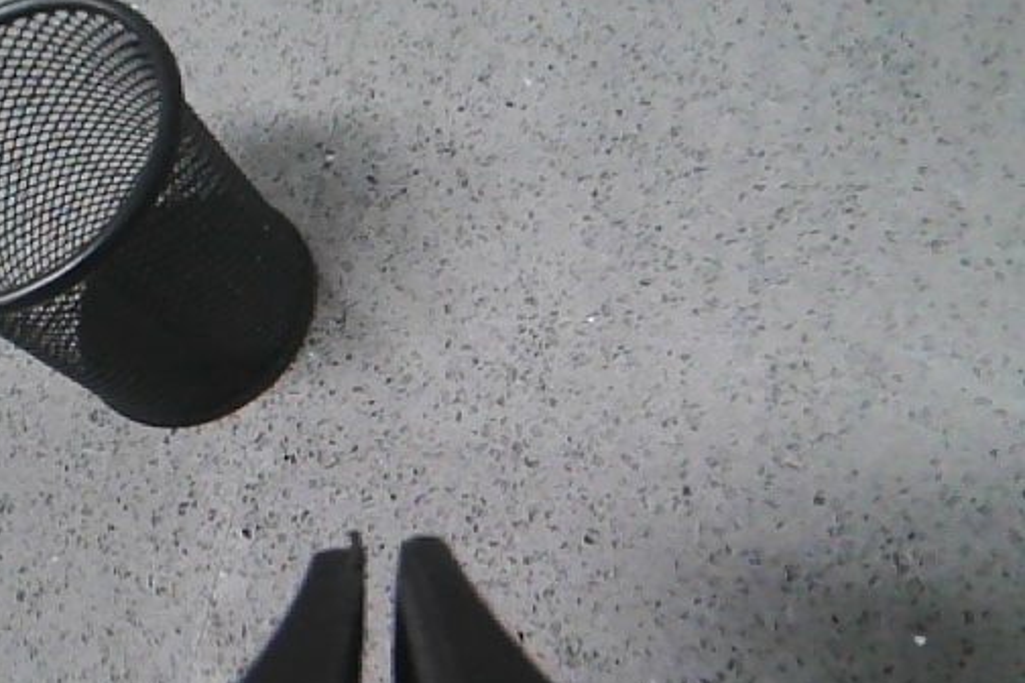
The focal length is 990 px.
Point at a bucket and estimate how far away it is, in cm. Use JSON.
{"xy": [72, 218], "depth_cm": 31.3}
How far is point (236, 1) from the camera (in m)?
0.37
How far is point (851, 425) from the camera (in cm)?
24.9
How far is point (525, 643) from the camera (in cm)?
25.3
